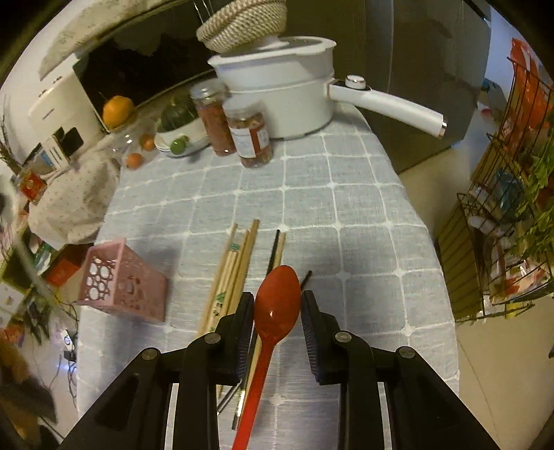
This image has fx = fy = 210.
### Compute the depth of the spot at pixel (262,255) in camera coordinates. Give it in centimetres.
26.6

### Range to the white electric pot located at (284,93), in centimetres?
27.5

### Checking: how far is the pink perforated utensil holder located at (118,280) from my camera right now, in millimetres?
168

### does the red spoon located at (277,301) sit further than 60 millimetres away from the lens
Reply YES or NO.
YES

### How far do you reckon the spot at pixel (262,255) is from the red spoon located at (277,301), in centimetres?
15.6

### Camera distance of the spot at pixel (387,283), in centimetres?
22.1

